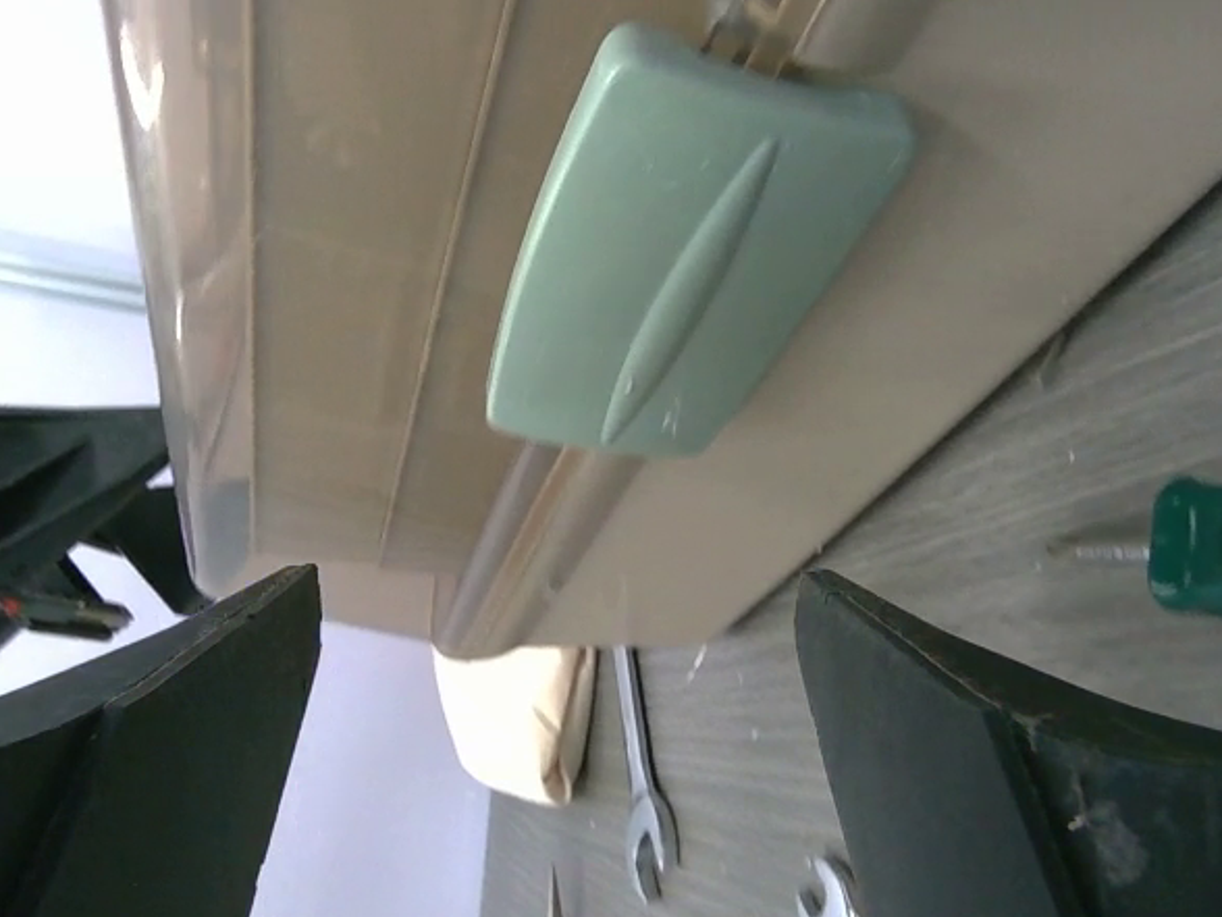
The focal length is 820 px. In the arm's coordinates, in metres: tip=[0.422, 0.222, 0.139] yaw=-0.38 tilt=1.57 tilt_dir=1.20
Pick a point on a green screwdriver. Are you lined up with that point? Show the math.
Green screwdriver: pixel (1189, 552)
Going straight down, the gripper lands at: (1095, 679)
Offset right in the image ≈ 0.046 m
Offset up in the image ≈ -0.002 m
Image right, in the arm's axes = (cos(yaw), sin(yaw)) = (cos(-0.38), sin(-0.38)) = (0.929, -0.371)
Image up, in the arm's axes = (-sin(yaw), cos(yaw)) = (0.371, 0.929)
Move = offset right · image right + offset up · image up = 0.046 · (0.929, -0.371) + (-0.002) · (0.371, 0.929) = (0.042, -0.019) m
New position = tip + move = (0.422, 0.222) + (0.042, -0.019) = (0.464, 0.203) m
Distance to move = √(0.042² + (-0.019)²) = 0.046 m
Lined up (within 0.02 m)? 0.046 ≥ 0.02, so no
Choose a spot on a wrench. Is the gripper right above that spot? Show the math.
Wrench: pixel (653, 839)
Going straight down, the gripper lands at: (1095, 679)
Offset right in the image ≈ -0.243 m
Offset up in the image ≈ 0.033 m (measured in the arm's xy plane; from this camera angle, the point appears below the landing spot)
Image right, in the arm's axes = (cos(yaw), sin(yaw)) = (cos(-0.38), sin(-0.38)) = (0.929, -0.371)
Image up, in the arm's axes = (-sin(yaw), cos(yaw)) = (0.371, 0.929)
Move = offset right · image right + offset up · image up = -0.243 · (0.929, -0.371) + 0.033 · (0.371, 0.929) = (-0.214, 0.121) m
New position = tip + move = (0.422, 0.222) + (-0.214, 0.121) = (0.208, 0.343) m
Distance to move = √((-0.214)² + 0.121²) = 0.246 m
Lined up (within 0.02 m)? 0.246 ≥ 0.02, so no
